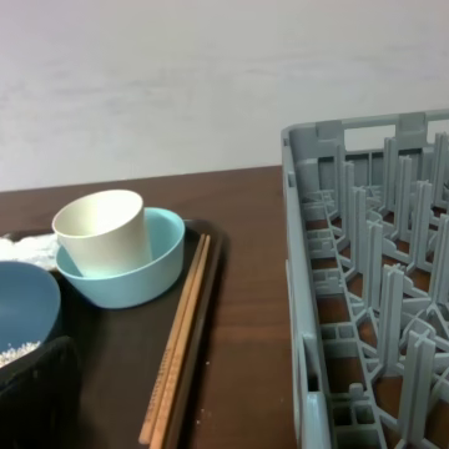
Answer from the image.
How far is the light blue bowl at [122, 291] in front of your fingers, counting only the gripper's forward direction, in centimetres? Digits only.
21.7
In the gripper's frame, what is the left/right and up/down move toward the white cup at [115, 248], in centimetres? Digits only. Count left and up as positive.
[13.0, -8.5]
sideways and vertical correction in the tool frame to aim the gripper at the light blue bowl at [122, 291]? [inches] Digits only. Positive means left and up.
[5.1, -4.9]
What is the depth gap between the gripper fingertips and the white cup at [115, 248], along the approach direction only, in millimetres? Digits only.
218
